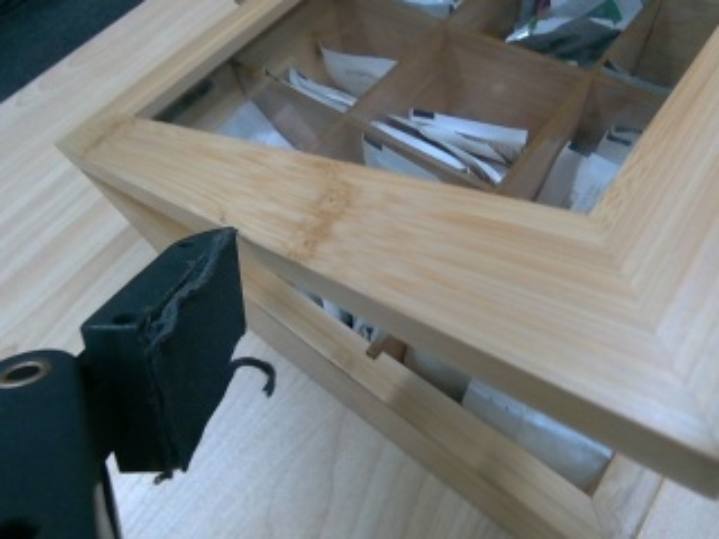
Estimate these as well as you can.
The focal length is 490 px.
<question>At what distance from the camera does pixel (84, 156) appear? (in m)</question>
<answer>0.197 meters</answer>
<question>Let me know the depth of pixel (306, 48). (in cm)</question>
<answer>25.3 centimeters</answer>
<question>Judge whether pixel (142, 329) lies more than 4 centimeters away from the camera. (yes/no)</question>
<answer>Yes</answer>
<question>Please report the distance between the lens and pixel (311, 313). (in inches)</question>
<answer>6.1 inches</answer>
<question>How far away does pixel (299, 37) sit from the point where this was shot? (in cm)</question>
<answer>24.7 centimeters</answer>
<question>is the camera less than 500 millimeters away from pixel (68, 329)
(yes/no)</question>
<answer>Yes</answer>
